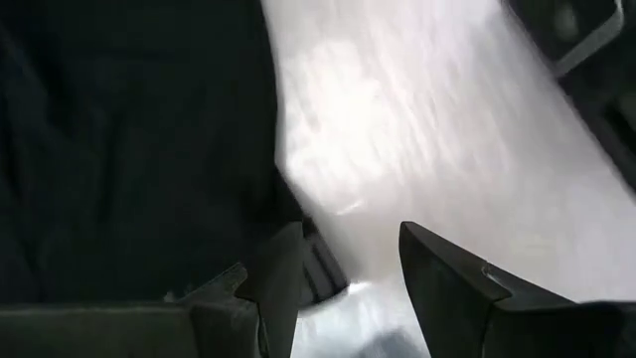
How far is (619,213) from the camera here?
12.8 cm

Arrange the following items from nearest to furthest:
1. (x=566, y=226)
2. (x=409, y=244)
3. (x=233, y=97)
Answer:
(x=409, y=244) < (x=566, y=226) < (x=233, y=97)

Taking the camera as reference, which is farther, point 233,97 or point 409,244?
point 233,97

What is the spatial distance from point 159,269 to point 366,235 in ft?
0.417

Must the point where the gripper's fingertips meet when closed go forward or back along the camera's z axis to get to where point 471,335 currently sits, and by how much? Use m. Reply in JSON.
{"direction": "back", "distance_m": 0.045}

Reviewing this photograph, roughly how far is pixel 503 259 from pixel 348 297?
0.245 ft

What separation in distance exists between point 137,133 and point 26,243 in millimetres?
107

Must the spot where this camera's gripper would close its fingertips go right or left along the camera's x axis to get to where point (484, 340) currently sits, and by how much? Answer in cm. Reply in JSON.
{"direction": "right", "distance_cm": 2.1}

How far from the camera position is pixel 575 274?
13.1cm

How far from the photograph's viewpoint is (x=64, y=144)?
0.675ft

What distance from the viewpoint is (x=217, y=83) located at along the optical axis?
187 mm

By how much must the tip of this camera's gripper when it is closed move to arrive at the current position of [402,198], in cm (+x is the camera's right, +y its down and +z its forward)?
(3.0, -1.1, 4.7)

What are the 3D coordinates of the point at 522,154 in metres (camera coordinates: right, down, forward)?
(0.088, -0.012, 0.139)

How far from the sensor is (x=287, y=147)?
17.7 centimetres

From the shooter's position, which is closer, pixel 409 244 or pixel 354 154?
pixel 409 244

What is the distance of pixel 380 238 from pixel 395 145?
46 millimetres

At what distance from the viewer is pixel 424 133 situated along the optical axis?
0.153m

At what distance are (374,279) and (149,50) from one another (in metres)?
0.188

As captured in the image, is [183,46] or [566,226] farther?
[183,46]

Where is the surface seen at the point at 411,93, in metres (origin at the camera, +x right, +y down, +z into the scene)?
(0.044, -0.043, 0.156)

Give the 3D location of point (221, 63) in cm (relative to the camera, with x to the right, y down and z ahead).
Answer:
(-5.8, -6.9, 18.6)

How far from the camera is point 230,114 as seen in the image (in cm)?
18.5

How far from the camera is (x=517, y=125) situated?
5.51 inches

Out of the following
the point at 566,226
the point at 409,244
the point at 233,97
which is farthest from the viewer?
the point at 233,97

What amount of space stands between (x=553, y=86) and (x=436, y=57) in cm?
5.0

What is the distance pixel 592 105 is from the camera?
0.413ft

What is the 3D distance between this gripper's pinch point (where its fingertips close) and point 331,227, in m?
0.059
